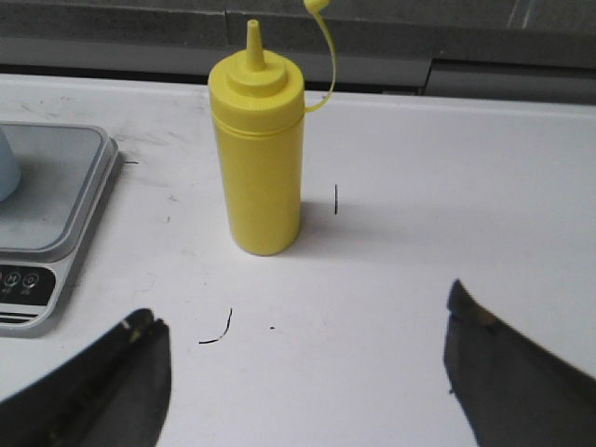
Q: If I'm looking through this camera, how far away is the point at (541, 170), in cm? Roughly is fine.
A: 47 centimeters
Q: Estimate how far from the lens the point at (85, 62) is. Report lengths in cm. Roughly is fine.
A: 53 centimeters
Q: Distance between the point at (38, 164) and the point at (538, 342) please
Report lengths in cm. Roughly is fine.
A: 44 centimeters
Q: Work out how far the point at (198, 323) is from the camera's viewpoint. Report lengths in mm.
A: 359 millimeters
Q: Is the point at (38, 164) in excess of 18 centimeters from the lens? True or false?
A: true
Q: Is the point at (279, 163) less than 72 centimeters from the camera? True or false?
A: true
